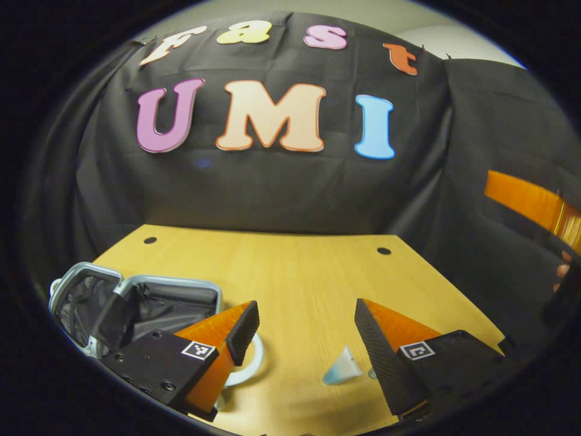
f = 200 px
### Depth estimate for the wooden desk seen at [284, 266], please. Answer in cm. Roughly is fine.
approximately 50 cm

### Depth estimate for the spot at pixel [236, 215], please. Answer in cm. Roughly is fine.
approximately 67 cm

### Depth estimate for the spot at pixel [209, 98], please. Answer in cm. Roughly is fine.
approximately 48 cm

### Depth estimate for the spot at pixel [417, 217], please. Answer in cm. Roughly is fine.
approximately 69 cm

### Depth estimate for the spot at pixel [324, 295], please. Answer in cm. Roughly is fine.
approximately 39 cm

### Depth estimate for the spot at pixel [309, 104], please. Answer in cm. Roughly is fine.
approximately 53 cm

